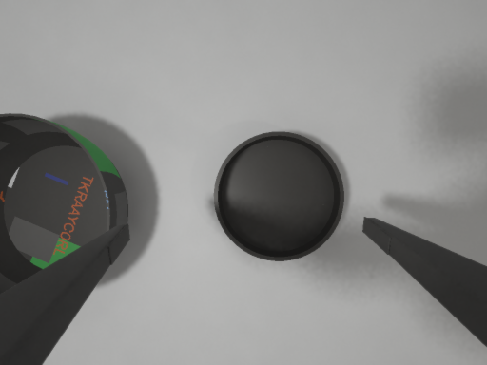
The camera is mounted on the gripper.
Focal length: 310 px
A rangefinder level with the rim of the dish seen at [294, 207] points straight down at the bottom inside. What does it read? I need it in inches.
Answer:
0.6 inches
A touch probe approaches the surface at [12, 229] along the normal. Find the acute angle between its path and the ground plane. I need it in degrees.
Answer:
89°
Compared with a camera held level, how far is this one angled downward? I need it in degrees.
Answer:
86°
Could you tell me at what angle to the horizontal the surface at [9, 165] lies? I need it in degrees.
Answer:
63°
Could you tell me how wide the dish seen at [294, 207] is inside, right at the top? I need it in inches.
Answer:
3.1 inches
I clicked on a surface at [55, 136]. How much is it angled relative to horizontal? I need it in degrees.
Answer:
68°
